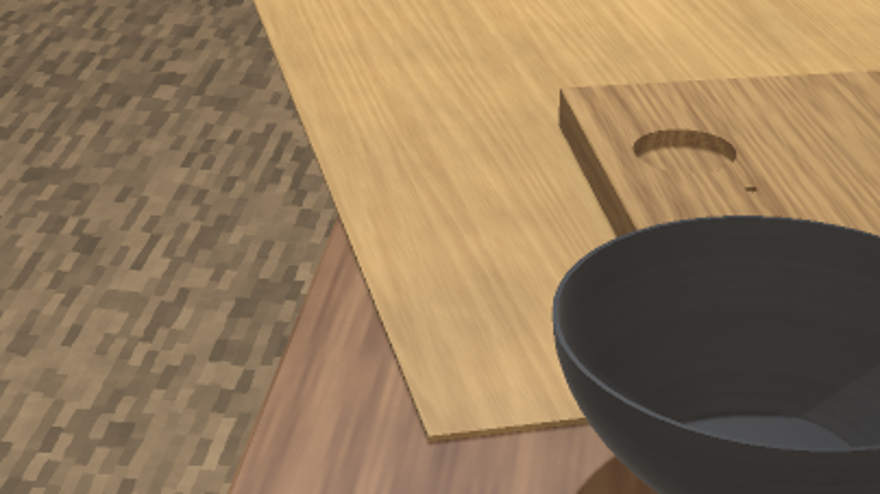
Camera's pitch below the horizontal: 28°
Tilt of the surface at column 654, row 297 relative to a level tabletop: 63°
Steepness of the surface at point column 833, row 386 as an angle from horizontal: 47°
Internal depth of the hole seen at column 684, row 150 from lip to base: 6 mm
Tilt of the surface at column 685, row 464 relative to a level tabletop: 70°
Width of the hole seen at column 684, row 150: 40 mm
